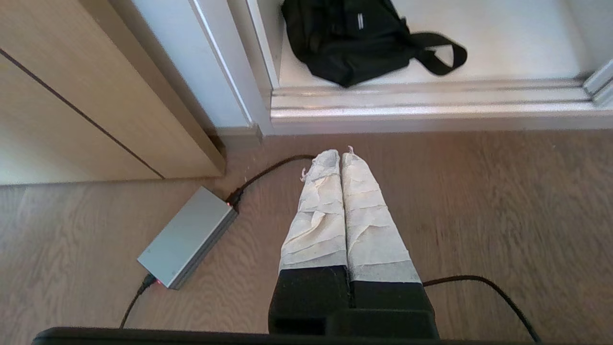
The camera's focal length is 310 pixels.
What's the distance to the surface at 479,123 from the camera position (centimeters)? Approximately 75.9 cm.
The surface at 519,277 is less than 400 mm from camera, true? No.
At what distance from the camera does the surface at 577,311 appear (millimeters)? Approximately 608 mm.
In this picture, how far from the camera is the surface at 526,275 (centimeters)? Approximately 64.3 cm.
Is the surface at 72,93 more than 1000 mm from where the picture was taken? No.
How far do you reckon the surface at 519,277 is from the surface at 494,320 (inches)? Approximately 4.2 in.
